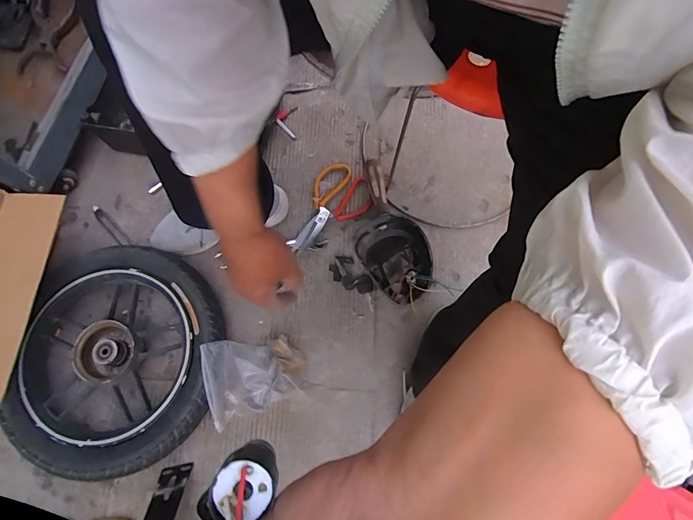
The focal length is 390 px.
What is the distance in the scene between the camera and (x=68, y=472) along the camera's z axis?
54.2 centimetres

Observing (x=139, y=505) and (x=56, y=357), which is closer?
(x=139, y=505)

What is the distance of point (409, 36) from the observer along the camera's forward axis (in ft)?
1.13

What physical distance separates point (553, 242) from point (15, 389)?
728 mm

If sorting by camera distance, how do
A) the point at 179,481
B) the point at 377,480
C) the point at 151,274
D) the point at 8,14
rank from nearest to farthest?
the point at 377,480
the point at 179,481
the point at 151,274
the point at 8,14

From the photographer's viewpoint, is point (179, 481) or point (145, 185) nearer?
point (179, 481)

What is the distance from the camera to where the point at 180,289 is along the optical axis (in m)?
0.62

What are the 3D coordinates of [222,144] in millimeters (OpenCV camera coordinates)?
(-98, -91, 300)

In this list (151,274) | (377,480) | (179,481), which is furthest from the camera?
(151,274)

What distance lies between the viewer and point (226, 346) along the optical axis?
592 millimetres

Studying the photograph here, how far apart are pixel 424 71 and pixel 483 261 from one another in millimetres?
425

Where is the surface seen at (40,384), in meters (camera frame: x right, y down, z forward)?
(-0.513, 0.209, 0.627)

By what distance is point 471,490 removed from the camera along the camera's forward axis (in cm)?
12.3

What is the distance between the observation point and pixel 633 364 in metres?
0.12

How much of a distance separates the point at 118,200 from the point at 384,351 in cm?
57.4

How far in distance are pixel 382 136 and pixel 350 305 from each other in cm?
35.1

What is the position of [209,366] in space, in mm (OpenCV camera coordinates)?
(-208, 161, 579)

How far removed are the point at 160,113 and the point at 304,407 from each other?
0.51 meters

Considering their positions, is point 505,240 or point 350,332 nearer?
point 505,240

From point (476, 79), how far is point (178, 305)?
0.54m

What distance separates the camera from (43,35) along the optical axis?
728 mm

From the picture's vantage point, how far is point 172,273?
632 millimetres

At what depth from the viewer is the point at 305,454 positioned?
1.981 ft
